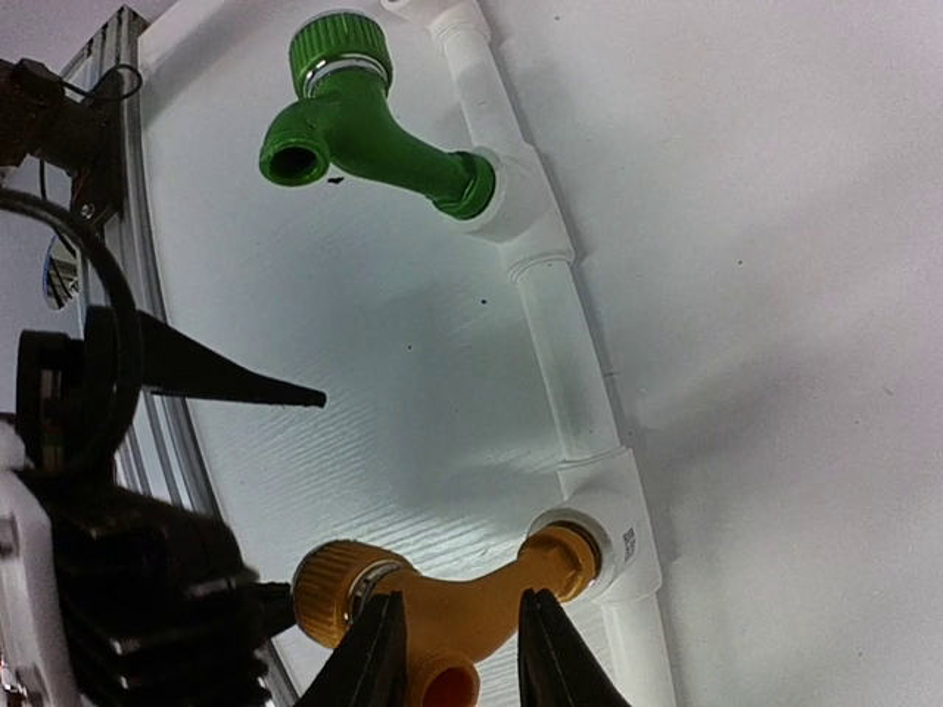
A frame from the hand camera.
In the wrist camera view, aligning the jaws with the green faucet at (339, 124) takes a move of 3.9 cm left and 8.8 cm up.
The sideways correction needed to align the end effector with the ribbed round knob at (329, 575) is 4.0 cm left.
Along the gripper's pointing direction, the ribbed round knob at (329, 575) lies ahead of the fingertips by 3.1 cm.
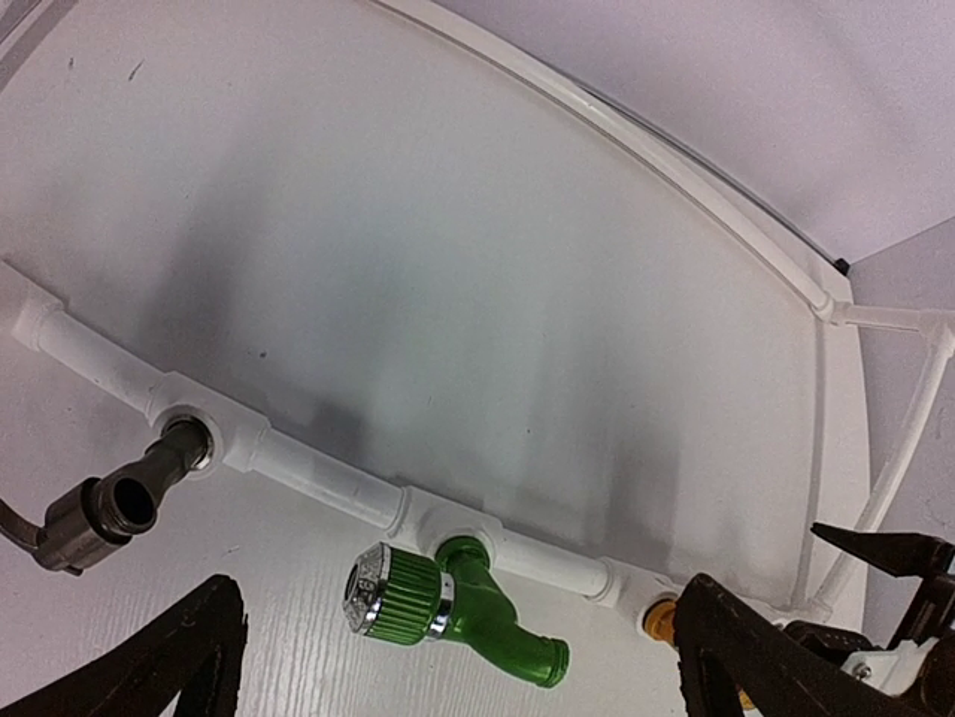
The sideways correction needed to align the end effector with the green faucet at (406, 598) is 2.1 cm left.
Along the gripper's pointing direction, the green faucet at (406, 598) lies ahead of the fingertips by 4.9 cm.
